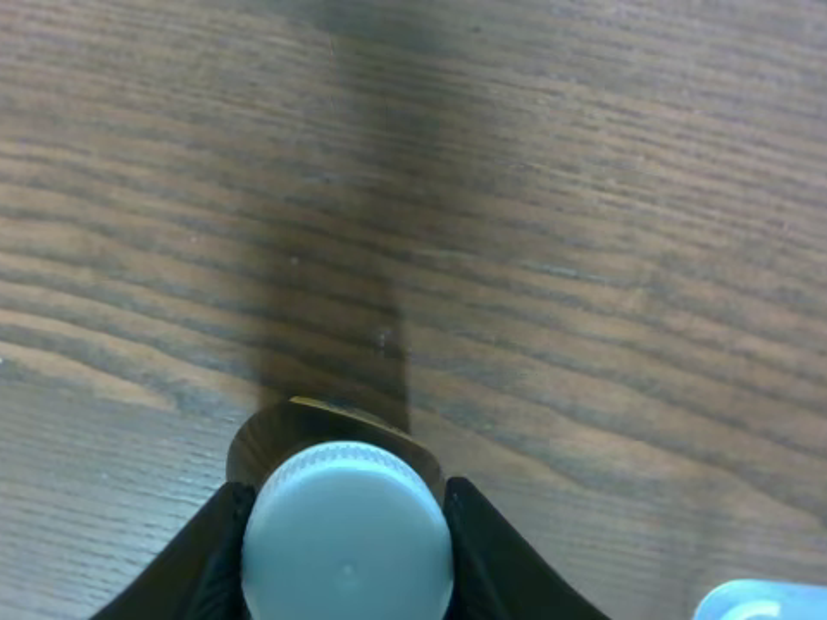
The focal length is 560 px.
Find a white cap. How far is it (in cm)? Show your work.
Position in the image: (347, 557)
Edge pixels: (247, 531), (447, 531)
Apparent size = 447 − 247 = 200 px
True size ≈ 2.7 cm
Distance = focal length × true size ÷ apparent size = 560 × 2.7 ÷ 200 = 7.6 cm
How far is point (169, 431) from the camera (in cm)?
18.5
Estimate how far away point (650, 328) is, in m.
0.19
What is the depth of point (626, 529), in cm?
18.5
